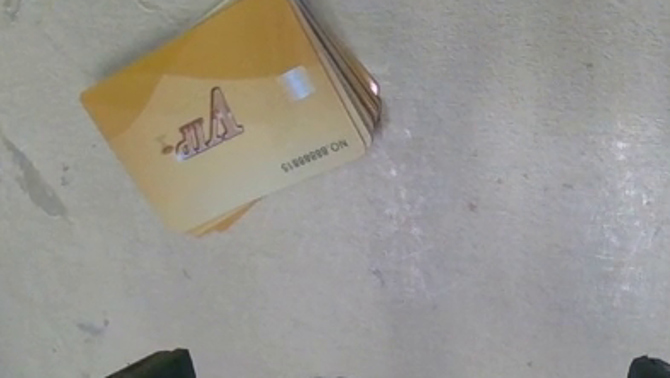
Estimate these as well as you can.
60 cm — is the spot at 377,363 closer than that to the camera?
Yep
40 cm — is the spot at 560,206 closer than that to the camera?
Yep
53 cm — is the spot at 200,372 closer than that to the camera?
Yep
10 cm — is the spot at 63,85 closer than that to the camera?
Nope
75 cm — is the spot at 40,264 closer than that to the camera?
Yep
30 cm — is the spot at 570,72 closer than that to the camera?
Yep
